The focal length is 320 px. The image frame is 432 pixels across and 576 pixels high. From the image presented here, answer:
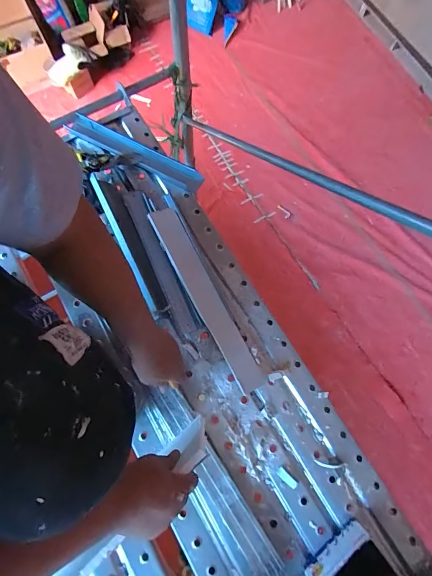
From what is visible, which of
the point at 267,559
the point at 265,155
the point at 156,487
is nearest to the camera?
the point at 156,487

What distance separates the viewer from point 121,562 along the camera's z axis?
1.856 feet

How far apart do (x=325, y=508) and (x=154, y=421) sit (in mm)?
356

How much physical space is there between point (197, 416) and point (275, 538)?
0.254 meters

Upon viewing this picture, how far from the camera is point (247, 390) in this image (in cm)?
64.3

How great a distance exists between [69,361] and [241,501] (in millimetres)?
476

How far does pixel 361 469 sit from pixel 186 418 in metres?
0.351

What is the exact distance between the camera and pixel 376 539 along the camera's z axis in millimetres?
575

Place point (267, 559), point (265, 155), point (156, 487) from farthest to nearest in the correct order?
point (265, 155) > point (267, 559) > point (156, 487)

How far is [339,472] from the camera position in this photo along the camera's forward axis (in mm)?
610

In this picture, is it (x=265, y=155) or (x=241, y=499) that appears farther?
(x=265, y=155)

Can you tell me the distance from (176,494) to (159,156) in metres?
0.701

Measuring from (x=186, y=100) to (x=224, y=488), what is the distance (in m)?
1.055

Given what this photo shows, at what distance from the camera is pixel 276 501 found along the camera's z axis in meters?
0.598

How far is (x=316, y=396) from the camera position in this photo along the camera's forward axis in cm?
64.7

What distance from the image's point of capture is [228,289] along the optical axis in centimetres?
70.5

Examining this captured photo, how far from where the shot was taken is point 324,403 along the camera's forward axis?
0.643 metres

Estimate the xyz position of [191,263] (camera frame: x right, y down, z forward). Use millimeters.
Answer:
(-54, -56, 714)

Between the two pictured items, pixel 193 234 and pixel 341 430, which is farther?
pixel 193 234

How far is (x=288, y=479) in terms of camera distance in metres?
0.605

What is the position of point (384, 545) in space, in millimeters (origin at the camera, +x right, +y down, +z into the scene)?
(305, 465, 575)

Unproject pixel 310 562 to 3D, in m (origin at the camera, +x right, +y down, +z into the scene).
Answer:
(0.168, 0.488, 0.566)

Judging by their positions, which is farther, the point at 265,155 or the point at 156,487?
the point at 265,155
